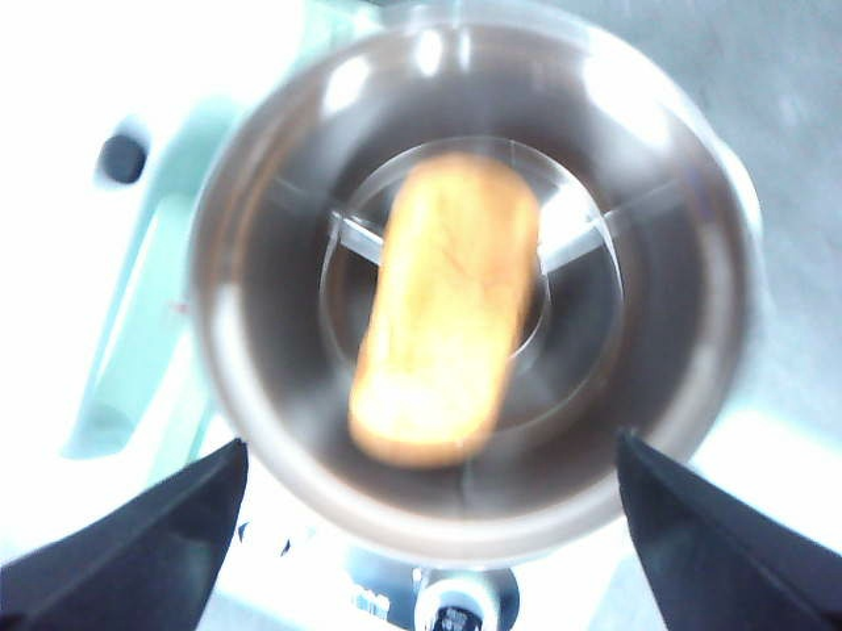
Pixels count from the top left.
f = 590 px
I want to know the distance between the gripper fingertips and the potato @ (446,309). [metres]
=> The fingertips are 0.052 m from the potato @ (446,309).
